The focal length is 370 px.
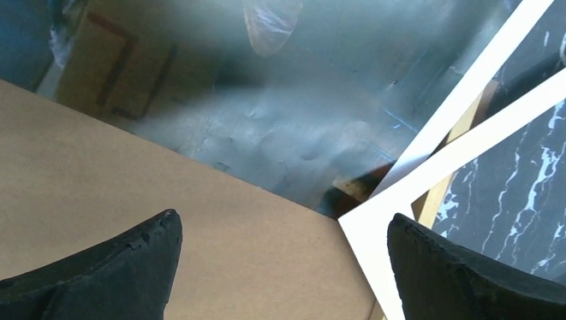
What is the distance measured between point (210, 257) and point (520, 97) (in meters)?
0.24

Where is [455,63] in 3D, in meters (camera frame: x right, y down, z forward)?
(0.107, -0.060, 0.229)

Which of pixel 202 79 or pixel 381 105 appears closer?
pixel 202 79

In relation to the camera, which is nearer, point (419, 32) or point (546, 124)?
point (419, 32)

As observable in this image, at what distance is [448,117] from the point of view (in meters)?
0.24

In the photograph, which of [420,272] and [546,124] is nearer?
[420,272]

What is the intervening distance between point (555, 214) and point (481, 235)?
88mm

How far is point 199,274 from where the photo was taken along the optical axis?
252mm

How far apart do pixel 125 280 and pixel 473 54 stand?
0.747 feet

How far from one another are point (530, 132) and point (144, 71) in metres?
0.29

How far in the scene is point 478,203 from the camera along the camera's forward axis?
310 millimetres

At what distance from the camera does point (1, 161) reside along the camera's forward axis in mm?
187

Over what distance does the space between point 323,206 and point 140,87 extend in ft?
0.46

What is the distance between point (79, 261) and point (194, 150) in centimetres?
12.7

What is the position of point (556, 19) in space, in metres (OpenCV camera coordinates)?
(0.189, -0.098, 0.254)

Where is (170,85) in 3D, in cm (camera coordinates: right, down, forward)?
(-5.9, -3.9, 19.6)

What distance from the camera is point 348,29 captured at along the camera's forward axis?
210mm

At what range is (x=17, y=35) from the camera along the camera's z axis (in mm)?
168

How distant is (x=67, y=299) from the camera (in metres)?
0.07

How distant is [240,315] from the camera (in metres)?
0.28

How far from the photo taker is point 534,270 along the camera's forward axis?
0.38 m

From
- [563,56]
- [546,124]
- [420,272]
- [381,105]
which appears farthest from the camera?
[546,124]

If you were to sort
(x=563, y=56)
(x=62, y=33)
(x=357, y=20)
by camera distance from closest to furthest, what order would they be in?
(x=62, y=33)
(x=357, y=20)
(x=563, y=56)
